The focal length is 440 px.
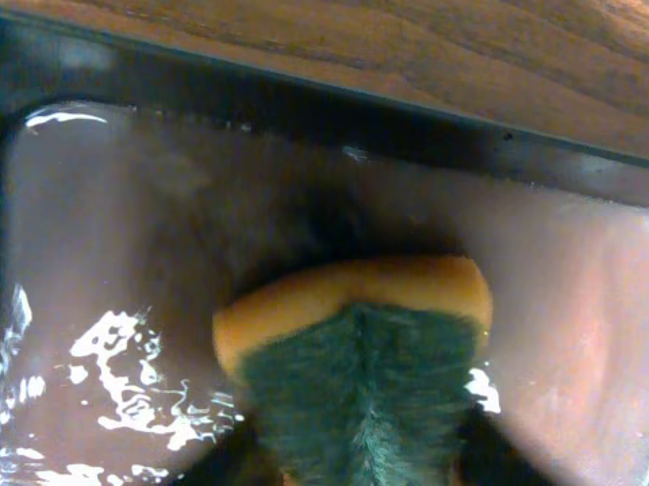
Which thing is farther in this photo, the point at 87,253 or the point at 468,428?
the point at 87,253

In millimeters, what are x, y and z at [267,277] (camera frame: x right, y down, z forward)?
(-12, 8, 98)

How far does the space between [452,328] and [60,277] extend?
0.263 feet

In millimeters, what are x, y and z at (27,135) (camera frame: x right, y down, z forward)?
(-56, -20, 88)

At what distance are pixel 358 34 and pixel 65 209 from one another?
0.069 m

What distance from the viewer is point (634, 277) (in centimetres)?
10.3

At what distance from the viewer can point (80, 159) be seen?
9.0 centimetres

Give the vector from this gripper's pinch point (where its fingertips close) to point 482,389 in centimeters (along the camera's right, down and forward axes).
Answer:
(3.2, 0.4, 1.4)

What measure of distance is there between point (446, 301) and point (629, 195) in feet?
0.177

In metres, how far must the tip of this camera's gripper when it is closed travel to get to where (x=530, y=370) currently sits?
0.047

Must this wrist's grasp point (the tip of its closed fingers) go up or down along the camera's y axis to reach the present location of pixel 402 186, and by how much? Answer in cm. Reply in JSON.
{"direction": "up", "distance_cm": 4.6}

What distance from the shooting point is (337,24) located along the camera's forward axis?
9.1 centimetres

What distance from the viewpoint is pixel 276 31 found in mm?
90

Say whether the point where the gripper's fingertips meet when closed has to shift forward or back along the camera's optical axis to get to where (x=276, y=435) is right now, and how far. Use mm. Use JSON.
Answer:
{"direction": "back", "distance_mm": 21}

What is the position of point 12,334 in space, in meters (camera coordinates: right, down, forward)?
(-0.064, 0.019, 0.097)

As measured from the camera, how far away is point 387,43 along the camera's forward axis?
0.092 meters

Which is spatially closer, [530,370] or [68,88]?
[68,88]

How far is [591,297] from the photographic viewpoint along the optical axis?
0.342 feet

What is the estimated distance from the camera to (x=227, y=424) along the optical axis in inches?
4.17

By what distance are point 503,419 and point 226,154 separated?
9.5cm

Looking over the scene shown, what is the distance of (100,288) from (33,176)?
25 millimetres

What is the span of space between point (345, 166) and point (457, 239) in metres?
0.031

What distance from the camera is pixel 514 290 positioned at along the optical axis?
102 millimetres

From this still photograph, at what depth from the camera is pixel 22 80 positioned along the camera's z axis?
7.9 centimetres

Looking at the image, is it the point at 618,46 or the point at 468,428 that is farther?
the point at 618,46
